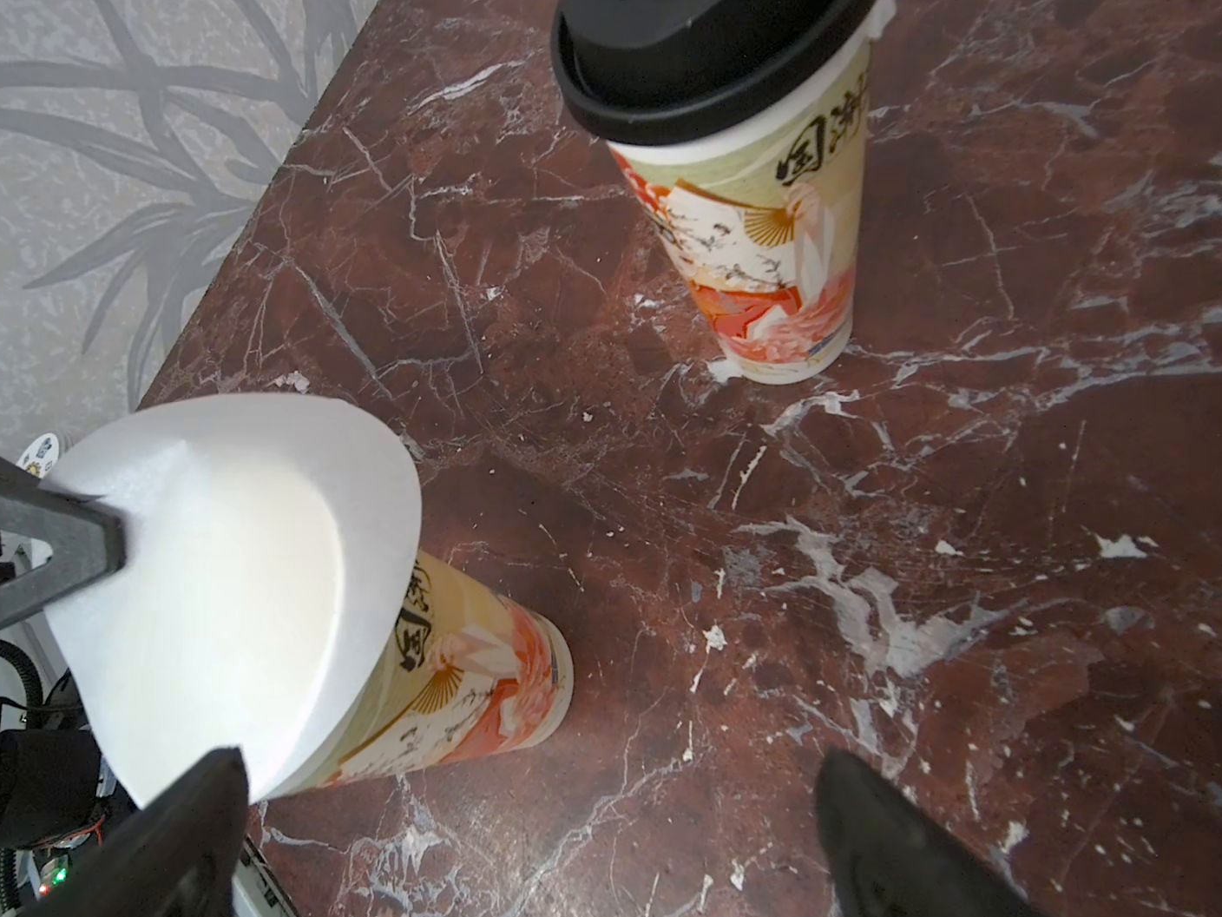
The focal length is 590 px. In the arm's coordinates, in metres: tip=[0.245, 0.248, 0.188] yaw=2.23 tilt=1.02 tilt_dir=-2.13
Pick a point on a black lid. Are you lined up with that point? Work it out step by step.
Black lid: pixel (704, 11)
Spot straight below the gripper: (747, 764)
Gap right in the image ≈ 0.048 m (as if seen from straight overhead; perspective puts the point's pixel left of the landing spot)
Gap up in the image ≈ 0.142 m
Image right, in the arm's axes = (cos(yaw), sin(yaw)) = (cos(2.23), sin(2.23)) = (-0.612, 0.790)
Image up, in the arm's axes = (-sin(yaw), cos(yaw)) = (-0.790, -0.612)
Move = gap right · image right + gap up · image up = 0.048 · (-0.612, 0.790) + 0.142 · (-0.790, -0.612) = (-0.142, -0.049) m
New position = tip + move = (0.245, 0.248) + (-0.142, -0.049) = (0.103, 0.199) m
Length of the move = √((-0.142)² + (-0.049)²) = 0.150 m
Lined up (within 0.02 m)? 0.150 ≥ 0.02, so no
